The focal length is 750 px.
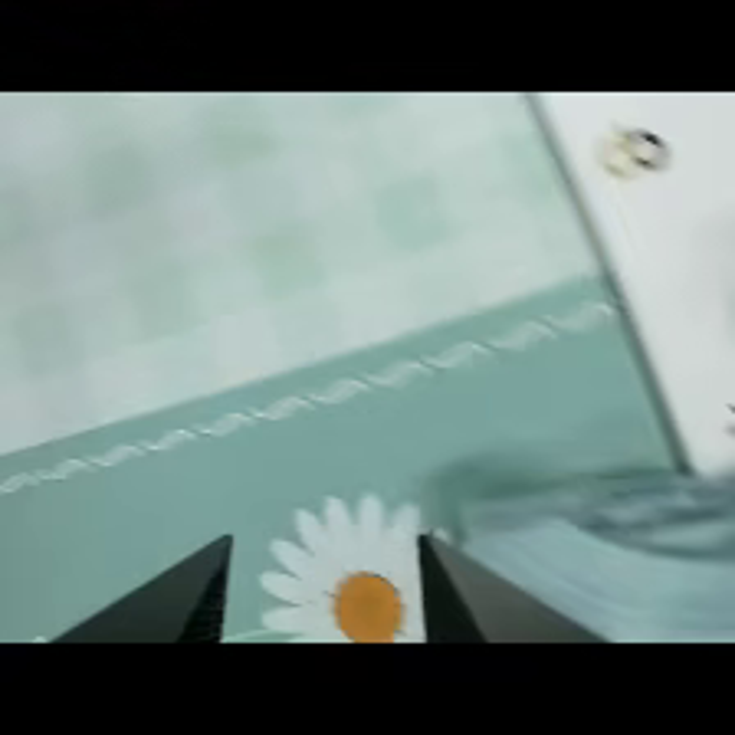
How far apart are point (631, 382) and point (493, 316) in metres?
0.082

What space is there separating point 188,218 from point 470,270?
17.0cm

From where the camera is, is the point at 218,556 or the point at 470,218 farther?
the point at 470,218

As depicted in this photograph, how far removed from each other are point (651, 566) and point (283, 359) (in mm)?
230

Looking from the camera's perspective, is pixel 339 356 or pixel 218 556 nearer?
pixel 218 556

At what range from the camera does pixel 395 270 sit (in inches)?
17.05

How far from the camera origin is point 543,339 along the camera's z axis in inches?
16.43

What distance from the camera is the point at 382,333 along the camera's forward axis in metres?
0.431

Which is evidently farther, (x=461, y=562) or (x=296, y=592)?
(x=296, y=592)

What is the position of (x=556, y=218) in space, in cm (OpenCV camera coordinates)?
(13.3, -10.7, 42.2)

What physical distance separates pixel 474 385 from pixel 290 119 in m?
0.192

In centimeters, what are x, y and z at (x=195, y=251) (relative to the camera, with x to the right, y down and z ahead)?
(-7.4, -9.5, 45.1)

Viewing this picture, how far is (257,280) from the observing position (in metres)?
0.444

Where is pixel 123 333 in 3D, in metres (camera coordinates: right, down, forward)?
(-0.119, -0.046, 0.455)

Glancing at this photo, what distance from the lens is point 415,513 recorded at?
1.369ft

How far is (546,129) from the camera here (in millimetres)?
426

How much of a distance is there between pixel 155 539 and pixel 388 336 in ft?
0.592

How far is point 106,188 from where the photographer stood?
0.461 m

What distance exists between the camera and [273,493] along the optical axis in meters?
0.432

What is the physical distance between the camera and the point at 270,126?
1.472 ft

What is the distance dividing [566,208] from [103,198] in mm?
274
